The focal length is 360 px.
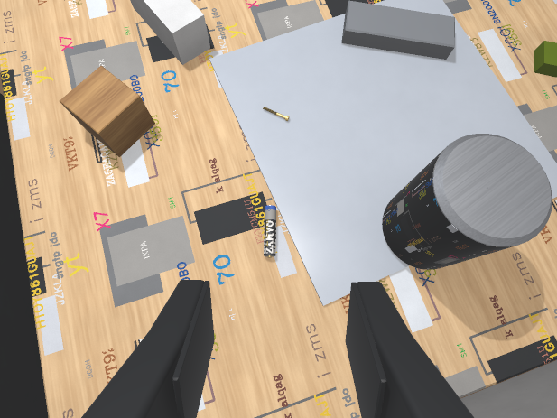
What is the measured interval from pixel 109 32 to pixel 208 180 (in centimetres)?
19.4

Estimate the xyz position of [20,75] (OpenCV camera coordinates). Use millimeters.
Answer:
(-252, -130, 359)

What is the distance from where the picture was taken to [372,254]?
1.038 ft

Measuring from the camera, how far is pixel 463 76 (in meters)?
0.374

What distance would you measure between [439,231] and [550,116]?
24.3 cm

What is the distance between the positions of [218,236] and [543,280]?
0.287 metres

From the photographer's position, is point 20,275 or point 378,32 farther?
point 20,275

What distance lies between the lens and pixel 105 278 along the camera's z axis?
0.305m

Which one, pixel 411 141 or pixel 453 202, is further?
pixel 411 141

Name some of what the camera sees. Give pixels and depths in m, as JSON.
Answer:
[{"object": "battery", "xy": [270, 231], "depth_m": 0.311}, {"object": "bolt", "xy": [275, 113], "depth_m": 0.350}, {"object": "block", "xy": [174, 23], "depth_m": 0.331}, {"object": "cube", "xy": [108, 110], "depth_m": 0.299}, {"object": "can", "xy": [468, 203], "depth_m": 0.215}]

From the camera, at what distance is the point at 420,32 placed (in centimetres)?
36.2

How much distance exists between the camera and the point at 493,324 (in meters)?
0.305

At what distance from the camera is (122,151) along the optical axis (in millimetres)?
334

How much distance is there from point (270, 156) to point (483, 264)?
8.39 inches

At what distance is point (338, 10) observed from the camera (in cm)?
39.7

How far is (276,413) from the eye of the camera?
28.0cm

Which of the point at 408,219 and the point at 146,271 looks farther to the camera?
the point at 146,271

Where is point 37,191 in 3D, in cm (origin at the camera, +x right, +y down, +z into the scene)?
(-21.4, -1.5, 32.5)
